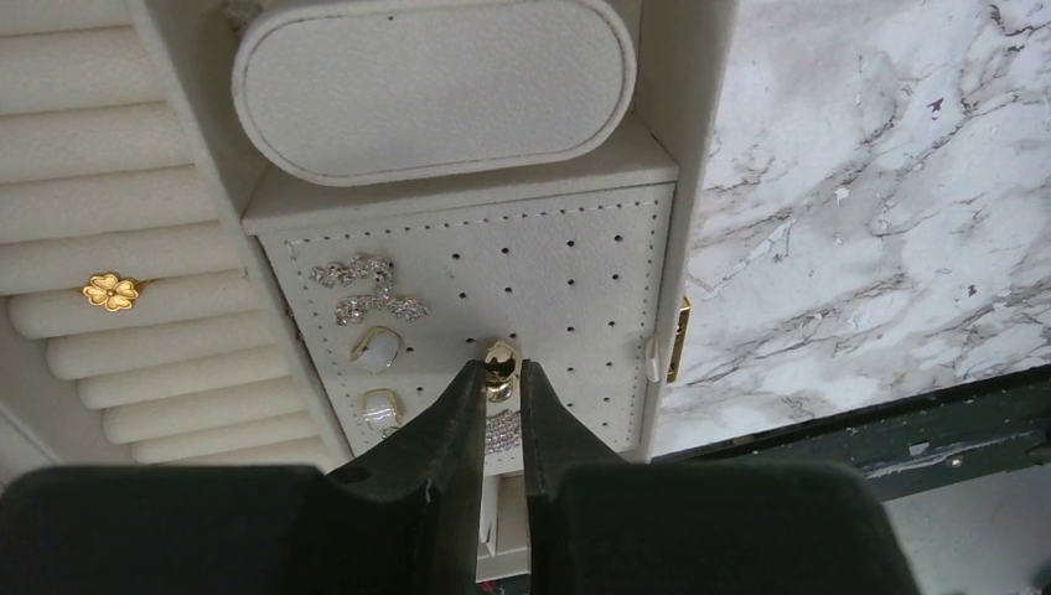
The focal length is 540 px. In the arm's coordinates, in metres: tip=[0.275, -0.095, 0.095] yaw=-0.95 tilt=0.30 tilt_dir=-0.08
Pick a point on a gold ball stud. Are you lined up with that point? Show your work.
Gold ball stud: pixel (500, 356)
Where the gripper would land: (469, 227)
Gap right in the picture ≈ 0.000 m
Gap up in the picture ≈ 0.001 m
Picture right, in the arm's axes = (cos(yaw), sin(yaw)) = (cos(-0.95), sin(-0.95)) = (0.582, -0.813)
Picture up, in the arm's axes = (-sin(yaw), cos(yaw)) = (0.813, 0.582)
Move = gap right × picture right + gap up × picture up = 0.000 × (0.582, -0.813) + 0.001 × (0.813, 0.582) = (0.001, 0.001) m
Goal = tip + move = (0.275, -0.095) + (0.001, 0.001) = (0.276, -0.094) m
Length of the move = √(0.001² + 0.001²) = 0.001 m
Lined up (within 0.02 m)? 0.001 < 0.02, so yes
